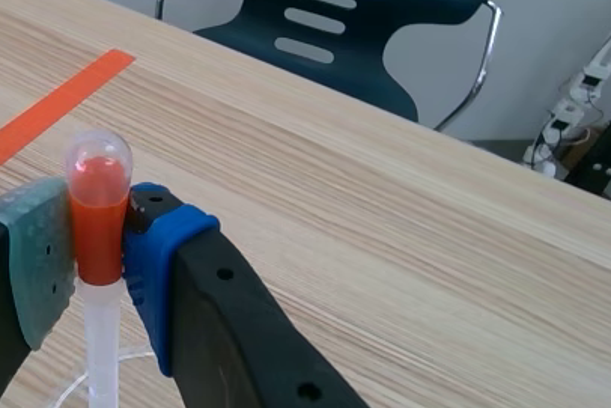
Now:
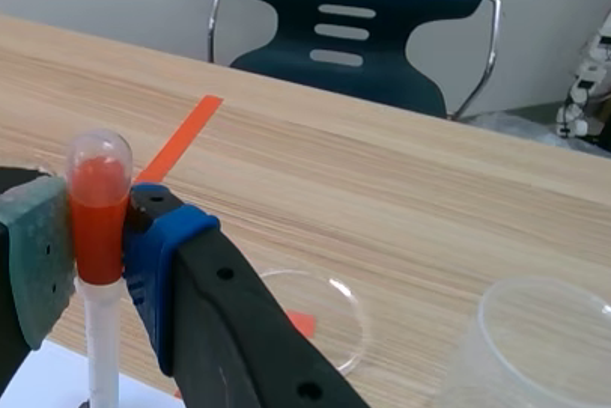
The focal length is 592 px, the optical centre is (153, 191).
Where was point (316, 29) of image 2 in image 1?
[286, 13]
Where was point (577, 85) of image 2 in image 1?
[551, 124]
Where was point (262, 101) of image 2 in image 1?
[188, 75]
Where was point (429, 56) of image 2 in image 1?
[407, 65]
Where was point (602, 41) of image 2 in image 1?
[585, 81]
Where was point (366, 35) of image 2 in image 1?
[341, 29]
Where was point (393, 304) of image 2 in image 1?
out of view
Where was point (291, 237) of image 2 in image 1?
hidden
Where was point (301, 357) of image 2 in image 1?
on the gripper
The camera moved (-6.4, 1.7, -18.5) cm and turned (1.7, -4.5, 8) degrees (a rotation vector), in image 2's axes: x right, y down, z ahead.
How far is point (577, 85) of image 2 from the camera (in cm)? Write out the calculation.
Same point in image 1: (551, 124)
Lens distortion: too large to triangulate
Depth by eye ≈ 160.3 cm
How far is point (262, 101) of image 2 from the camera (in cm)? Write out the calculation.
Same point in image 1: (188, 75)
Lens distortion: small
With the camera's turn undone = (188, 75) rotated by (-1.7, 4.5, -8) degrees = (219, 85)
Parallax in x = 219 - 262 = -43 px
Pixels from centre = 219 - 153 = 66 px
Depth = (focal length × move right - pixels from centre × move ahead) / parallax = (592 × (-6.4) - 66 × (-18.5)) / (-43) = (-3788.8 - (-1221)) / (-43) = -2567.8 / (-43) = 59.7 cm
